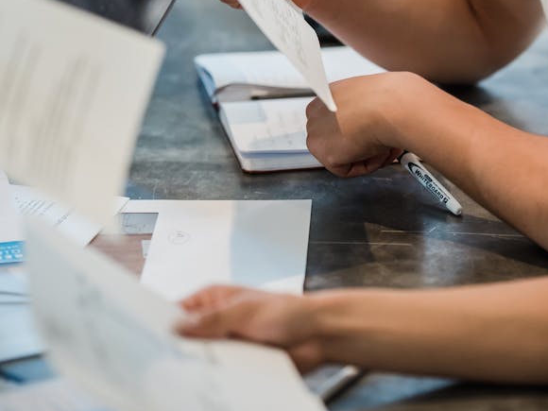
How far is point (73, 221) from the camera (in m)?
2.43
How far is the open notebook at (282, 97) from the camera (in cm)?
269.1
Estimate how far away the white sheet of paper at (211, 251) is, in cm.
239.9
